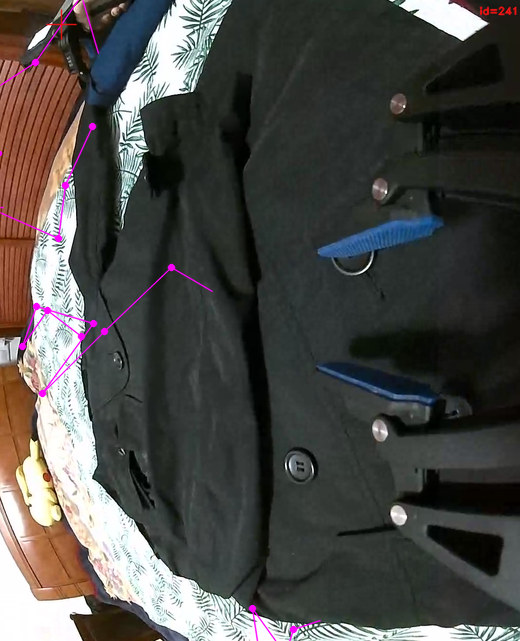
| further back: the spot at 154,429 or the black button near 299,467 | spot at 154,429 |
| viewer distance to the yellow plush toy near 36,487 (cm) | 98.8 |
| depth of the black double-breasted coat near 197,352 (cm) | 23.7 |
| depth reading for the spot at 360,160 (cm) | 12.5 |
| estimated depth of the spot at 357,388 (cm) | 9.1 |
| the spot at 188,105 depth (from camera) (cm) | 18.0 |
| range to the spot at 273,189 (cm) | 16.5 |
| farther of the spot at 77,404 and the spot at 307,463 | spot at 77,404 |
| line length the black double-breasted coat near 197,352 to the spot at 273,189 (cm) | 13.9 |
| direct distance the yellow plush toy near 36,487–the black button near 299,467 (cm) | 159.5 |
